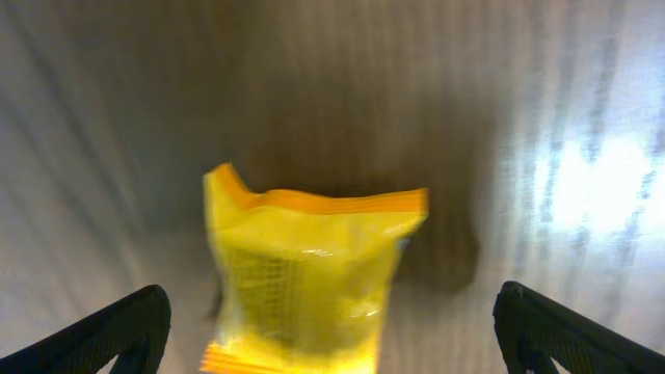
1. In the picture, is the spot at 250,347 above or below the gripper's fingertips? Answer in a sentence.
In the picture, the spot at 250,347 is below the gripper's fingertips.
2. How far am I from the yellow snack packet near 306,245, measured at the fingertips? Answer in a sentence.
The yellow snack packet near 306,245 lies roughly 2.1 cm from the fingertips.
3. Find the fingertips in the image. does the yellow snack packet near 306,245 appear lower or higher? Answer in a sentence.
In the image, the yellow snack packet near 306,245 appears higher than the fingertips.
